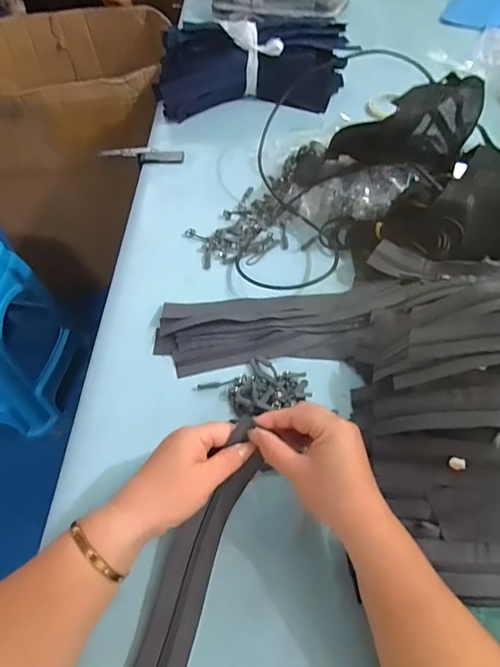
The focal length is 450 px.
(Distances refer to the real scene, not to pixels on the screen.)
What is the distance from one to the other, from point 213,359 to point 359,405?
0.172m

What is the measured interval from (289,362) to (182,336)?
0.432ft

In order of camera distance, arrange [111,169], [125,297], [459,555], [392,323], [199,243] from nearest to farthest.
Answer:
[459,555] → [392,323] → [125,297] → [199,243] → [111,169]

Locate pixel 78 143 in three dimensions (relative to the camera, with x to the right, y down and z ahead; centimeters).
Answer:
(-45.1, -49.9, 117.1)

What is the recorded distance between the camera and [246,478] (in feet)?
1.303

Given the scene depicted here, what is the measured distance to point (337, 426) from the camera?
0.357 metres

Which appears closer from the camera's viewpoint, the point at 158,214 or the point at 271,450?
the point at 271,450

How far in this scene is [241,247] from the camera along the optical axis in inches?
24.77

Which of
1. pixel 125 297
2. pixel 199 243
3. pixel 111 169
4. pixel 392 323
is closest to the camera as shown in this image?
pixel 392 323

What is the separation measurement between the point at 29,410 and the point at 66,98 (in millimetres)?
822

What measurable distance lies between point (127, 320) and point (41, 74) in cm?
127.9

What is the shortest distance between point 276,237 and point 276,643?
0.481 m

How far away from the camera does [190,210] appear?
68.5 centimetres

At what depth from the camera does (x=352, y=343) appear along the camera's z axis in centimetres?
52.2

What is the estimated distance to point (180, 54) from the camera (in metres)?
0.808

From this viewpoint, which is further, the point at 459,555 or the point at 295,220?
the point at 295,220

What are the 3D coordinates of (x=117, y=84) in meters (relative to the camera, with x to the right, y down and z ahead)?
(-0.314, -0.591, 1.060)

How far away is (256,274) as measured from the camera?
0.607m

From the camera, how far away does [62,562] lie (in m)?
0.323

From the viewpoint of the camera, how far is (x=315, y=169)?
63.2 centimetres

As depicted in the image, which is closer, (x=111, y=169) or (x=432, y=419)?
(x=432, y=419)

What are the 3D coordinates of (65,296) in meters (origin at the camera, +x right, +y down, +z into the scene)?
(-0.602, -0.120, 1.453)

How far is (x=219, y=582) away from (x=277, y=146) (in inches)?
24.90
